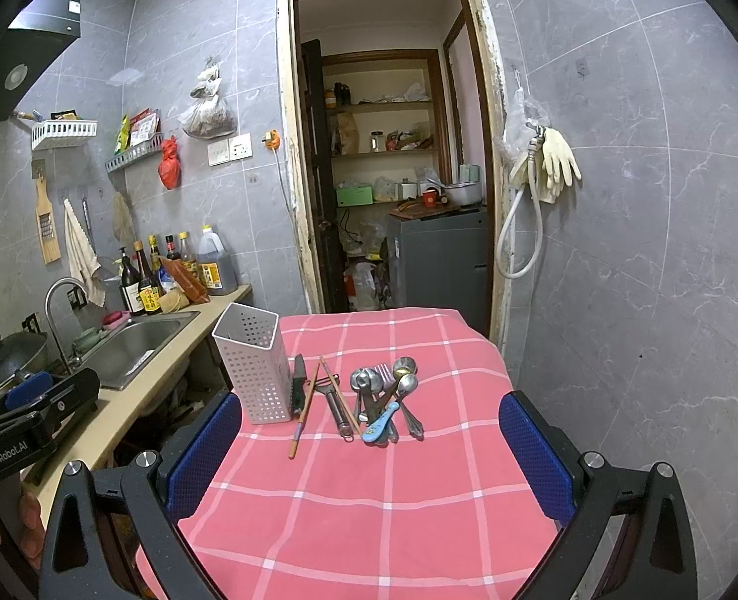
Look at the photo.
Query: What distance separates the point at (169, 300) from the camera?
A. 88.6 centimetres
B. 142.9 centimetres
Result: A
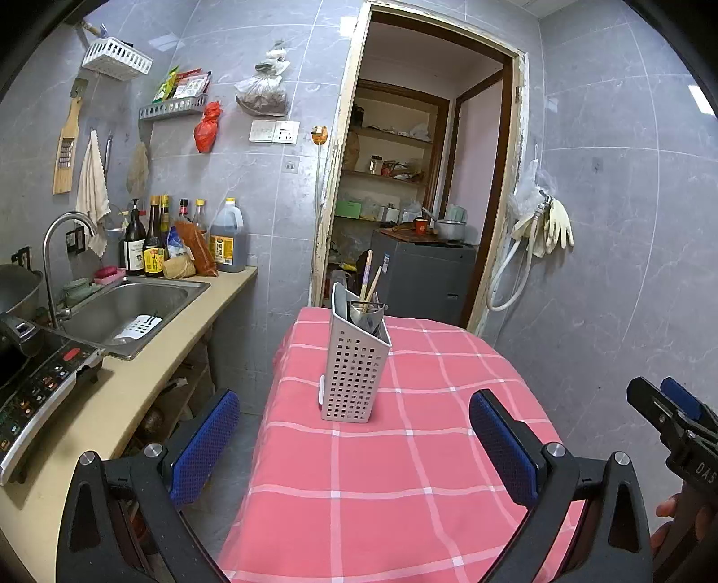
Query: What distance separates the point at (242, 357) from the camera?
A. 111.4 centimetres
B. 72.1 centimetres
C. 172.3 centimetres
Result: A
